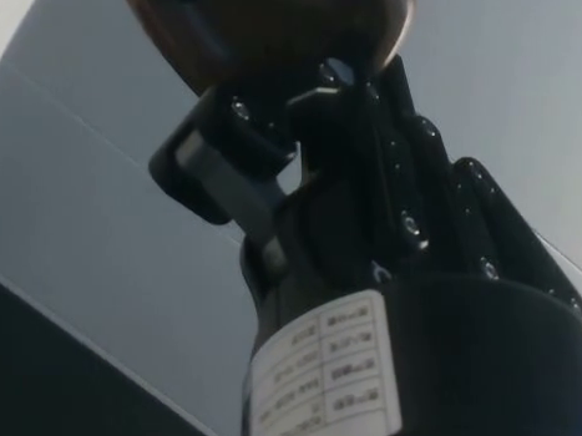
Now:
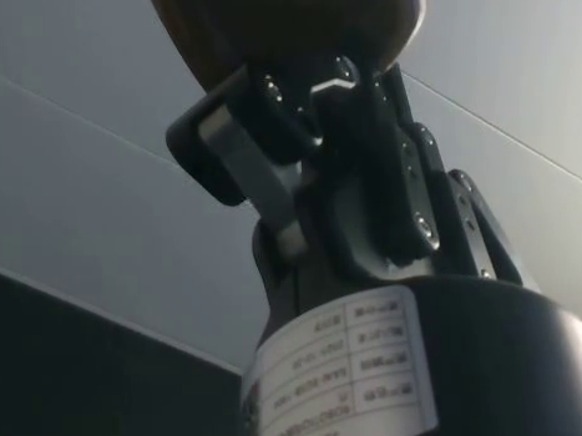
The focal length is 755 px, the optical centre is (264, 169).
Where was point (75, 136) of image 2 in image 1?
[181, 223]
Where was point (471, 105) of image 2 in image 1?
out of view
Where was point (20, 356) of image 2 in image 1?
[83, 431]
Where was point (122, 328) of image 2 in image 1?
[186, 423]
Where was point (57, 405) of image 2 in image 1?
out of view
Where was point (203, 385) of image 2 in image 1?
out of view
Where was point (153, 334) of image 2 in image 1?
out of view
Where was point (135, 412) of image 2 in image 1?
out of view
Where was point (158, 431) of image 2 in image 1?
out of view
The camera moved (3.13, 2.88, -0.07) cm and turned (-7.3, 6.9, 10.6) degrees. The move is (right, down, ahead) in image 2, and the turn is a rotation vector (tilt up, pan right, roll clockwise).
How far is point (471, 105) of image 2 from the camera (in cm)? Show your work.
In image 1: out of view, so can't triangulate
Depth by eye ~ 151.7 cm
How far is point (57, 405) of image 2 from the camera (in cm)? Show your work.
In image 1: out of view, so can't triangulate
Depth by eye ~ 154.7 cm
